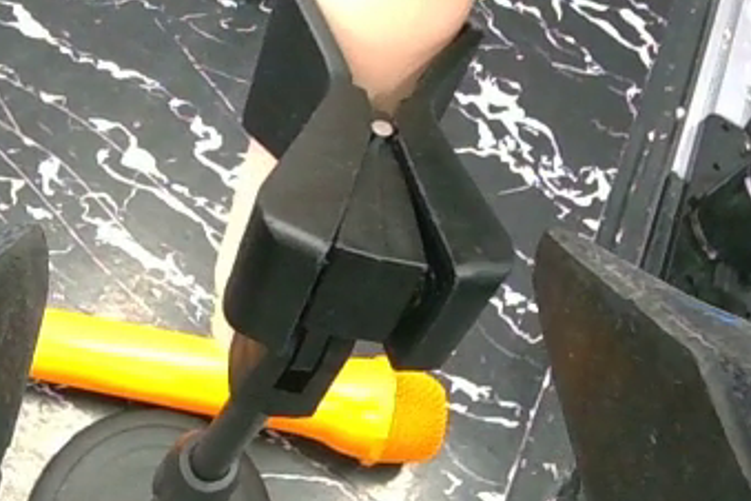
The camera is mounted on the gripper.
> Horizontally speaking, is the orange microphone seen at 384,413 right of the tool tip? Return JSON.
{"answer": true}
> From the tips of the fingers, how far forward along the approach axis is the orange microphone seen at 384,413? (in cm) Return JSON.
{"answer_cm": 7.5}
